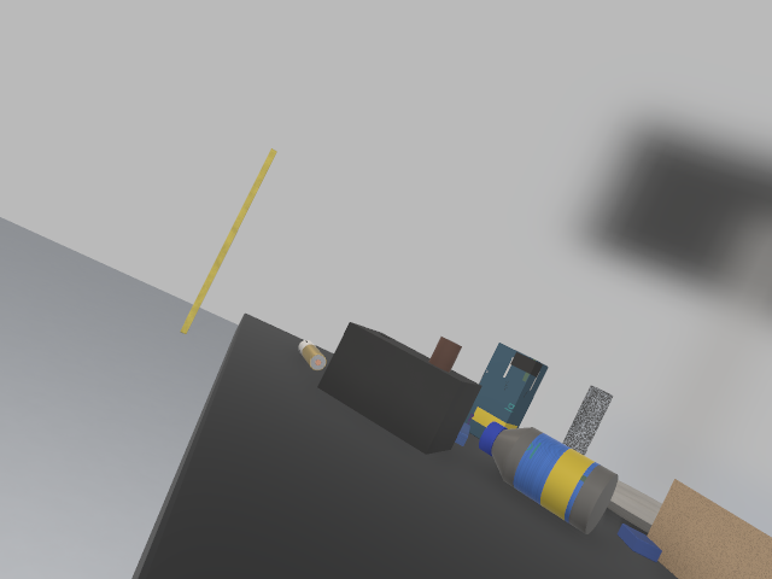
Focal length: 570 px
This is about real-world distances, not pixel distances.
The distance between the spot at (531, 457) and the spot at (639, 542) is 12.3 centimetres.
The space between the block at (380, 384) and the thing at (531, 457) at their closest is 2.1 centimetres.
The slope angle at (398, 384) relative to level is 90°.
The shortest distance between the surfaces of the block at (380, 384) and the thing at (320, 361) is 3.9 centimetres.
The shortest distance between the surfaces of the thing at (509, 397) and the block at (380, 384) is 14.5 centimetres.
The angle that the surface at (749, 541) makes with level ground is 90°.
